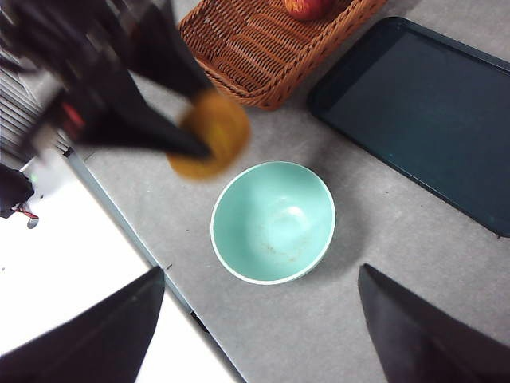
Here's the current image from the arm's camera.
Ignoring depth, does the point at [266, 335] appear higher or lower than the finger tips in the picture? The point at [266, 335] is lower in the picture.
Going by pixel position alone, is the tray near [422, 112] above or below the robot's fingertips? The tray near [422, 112] appears above the robot's fingertips in the picture.
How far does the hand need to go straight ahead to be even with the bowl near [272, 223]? 24.2 centimeters in the pointing direction.
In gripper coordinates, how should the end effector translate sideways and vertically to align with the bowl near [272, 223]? Aligning the claw with the bowl near [272, 223] in the tool frame takes 1.1 centimeters right and 10.0 centimeters down.
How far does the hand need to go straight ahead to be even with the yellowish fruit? 11.1 centimeters in the pointing direction.
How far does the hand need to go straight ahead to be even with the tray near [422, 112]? 28.5 centimeters in the pointing direction.
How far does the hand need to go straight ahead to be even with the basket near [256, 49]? 41.7 centimeters in the pointing direction.
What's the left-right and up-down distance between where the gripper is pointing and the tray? 17.2 centimeters right and 1.1 centimeters up, then it's aligned.
